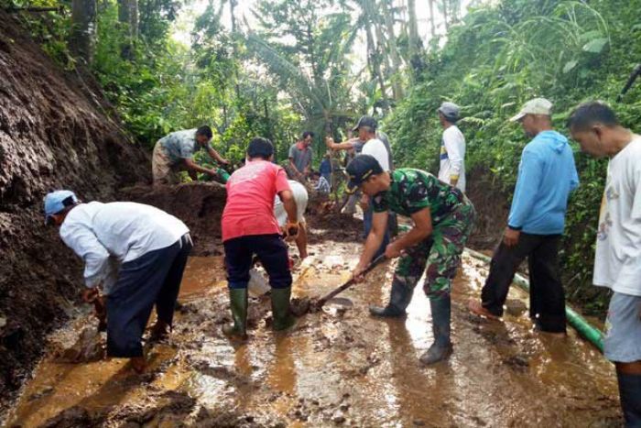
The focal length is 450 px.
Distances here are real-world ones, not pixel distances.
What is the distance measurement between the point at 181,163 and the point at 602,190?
5.54m

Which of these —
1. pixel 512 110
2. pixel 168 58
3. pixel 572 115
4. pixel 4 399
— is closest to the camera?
pixel 572 115

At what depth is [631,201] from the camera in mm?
2047

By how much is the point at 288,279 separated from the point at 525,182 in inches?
79.6

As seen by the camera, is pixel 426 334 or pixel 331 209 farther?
pixel 331 209

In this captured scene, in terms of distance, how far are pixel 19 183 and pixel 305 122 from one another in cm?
1497

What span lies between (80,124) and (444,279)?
4.74 meters

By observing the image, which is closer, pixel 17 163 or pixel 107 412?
pixel 107 412

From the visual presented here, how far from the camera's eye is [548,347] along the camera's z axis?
348 cm

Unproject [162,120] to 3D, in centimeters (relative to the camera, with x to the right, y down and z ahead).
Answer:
(-263, -156, 746)

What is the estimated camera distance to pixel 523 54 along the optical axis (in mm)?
7949

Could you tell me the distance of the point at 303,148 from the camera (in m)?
11.1

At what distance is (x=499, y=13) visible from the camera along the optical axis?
424 inches

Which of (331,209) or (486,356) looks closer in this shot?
(486,356)

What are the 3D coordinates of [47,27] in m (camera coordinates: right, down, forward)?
(-4.09, -2.80, 6.70)

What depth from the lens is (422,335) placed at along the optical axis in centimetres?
379

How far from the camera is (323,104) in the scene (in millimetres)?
18000

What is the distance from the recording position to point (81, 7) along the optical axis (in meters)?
7.12

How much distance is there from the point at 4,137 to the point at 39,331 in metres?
1.68

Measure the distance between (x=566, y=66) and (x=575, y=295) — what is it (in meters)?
3.90

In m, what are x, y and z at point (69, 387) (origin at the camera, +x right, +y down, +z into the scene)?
(-1.67, 1.15, 2.97)

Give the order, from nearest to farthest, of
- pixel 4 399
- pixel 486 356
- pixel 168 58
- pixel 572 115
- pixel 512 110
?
pixel 572 115 < pixel 4 399 < pixel 486 356 < pixel 512 110 < pixel 168 58

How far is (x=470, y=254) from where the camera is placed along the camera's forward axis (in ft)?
20.4
